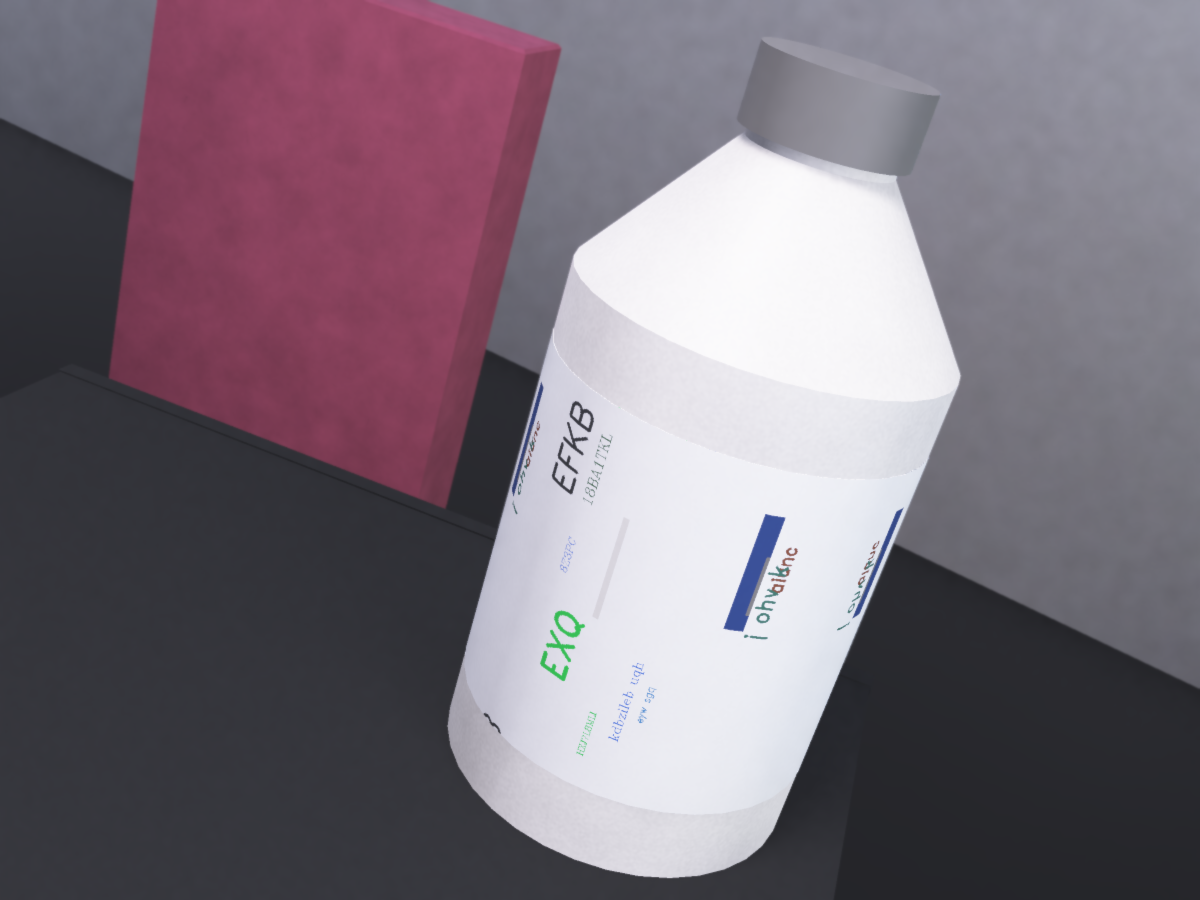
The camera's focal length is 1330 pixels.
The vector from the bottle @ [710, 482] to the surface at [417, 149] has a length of 1.323 metres.
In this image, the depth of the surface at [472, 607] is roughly 0.303 metres.
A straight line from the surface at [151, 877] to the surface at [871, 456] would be 0.131 metres long.
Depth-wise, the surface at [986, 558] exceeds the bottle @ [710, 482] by 3.206 metres.
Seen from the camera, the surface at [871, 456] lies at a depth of 0.208 metres.
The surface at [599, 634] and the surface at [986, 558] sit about 3.351 metres from each other.
